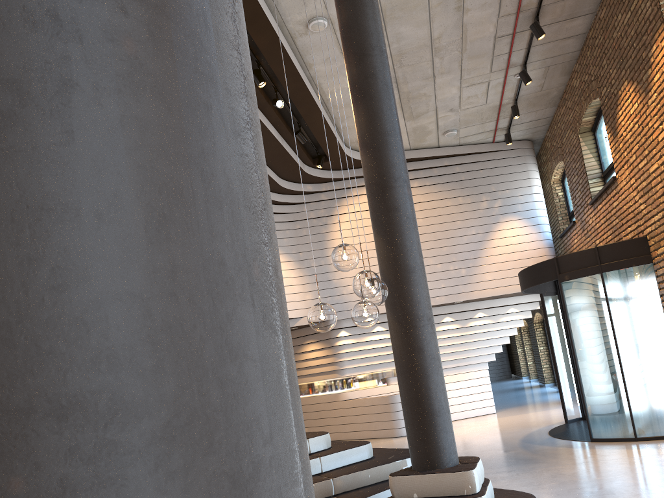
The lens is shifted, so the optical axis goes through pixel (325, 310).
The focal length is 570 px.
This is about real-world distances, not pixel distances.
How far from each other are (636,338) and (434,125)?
5.82m

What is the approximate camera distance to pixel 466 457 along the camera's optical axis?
4.70m

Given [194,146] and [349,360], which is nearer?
[194,146]

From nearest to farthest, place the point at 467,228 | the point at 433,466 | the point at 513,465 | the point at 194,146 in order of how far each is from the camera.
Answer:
the point at 194,146 < the point at 433,466 < the point at 513,465 < the point at 467,228

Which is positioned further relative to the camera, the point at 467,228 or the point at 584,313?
the point at 467,228

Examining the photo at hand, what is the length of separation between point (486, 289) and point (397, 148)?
8478 mm

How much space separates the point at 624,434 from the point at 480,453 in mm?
2018

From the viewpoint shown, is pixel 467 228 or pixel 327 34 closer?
pixel 327 34

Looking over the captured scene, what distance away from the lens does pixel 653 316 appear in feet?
25.8

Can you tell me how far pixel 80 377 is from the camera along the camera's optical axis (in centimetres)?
24

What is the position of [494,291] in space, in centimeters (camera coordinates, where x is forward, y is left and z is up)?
(1262, -373, 43)

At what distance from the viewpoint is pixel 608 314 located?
8120mm

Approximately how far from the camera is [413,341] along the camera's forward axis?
178 inches

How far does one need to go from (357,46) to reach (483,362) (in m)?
10.6

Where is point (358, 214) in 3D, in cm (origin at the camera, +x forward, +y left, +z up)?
(1281, -74, 215)

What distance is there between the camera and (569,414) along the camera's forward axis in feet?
34.7

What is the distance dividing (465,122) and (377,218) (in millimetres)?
7863

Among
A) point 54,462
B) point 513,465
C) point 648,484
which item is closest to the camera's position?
point 54,462

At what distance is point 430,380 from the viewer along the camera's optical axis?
4483 mm

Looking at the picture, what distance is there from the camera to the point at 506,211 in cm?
1282

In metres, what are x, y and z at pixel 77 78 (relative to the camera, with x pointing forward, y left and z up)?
(0.26, 0.11, 0.11)

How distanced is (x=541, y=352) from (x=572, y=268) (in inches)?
475

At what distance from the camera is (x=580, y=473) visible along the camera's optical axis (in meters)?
6.58
